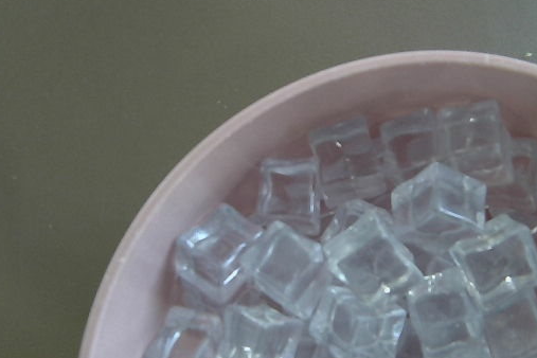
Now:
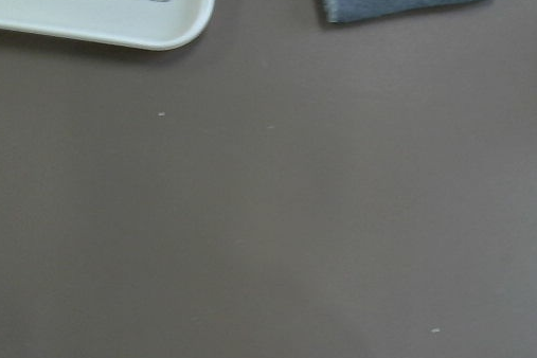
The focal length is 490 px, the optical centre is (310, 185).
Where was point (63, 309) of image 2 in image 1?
[103, 105]
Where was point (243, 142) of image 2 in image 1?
out of view
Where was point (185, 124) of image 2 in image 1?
out of view
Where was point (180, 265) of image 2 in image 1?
[238, 20]
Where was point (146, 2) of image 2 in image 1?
out of view
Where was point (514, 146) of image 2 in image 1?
out of view
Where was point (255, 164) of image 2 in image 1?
out of view
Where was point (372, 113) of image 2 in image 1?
out of view
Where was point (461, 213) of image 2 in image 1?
out of view
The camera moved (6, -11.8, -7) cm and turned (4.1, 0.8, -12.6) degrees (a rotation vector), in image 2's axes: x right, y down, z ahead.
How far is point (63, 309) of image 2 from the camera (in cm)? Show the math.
In image 1: (103, 105)
Lens distortion: small
Without the rotation = (103, 105) rotated by (-4.1, -0.8, 12.6) degrees = (116, 97)
Disparity in y = 97 - 309 = -212 px
Pixels from centre = 97 - 185 = -88 px
Depth = (focal length × move down - pixels from centre × move ahead) / disparity = (490 × (-11.8) - (-88) × (-7)) / (-212) = (-5782 - 616) / (-212) = -6398 / (-212) = 30.2 cm
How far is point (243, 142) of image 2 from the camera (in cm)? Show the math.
In image 1: out of view, so can't triangulate
Estimated depth ≈ 31.9 cm
